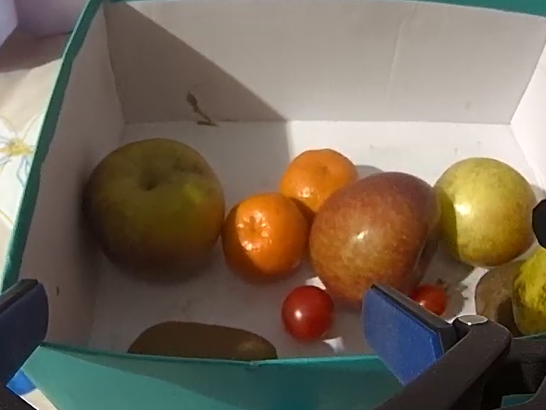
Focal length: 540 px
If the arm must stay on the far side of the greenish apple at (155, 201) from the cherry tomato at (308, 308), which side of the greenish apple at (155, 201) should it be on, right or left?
Left.
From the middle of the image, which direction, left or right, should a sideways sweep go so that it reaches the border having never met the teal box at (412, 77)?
Left.
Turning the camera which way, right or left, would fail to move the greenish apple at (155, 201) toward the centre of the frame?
Right.
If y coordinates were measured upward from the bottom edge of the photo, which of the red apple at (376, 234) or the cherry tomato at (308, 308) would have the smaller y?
The cherry tomato.
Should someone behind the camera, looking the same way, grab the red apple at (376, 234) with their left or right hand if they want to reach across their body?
Left.
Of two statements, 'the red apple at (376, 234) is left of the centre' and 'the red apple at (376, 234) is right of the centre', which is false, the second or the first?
The first.
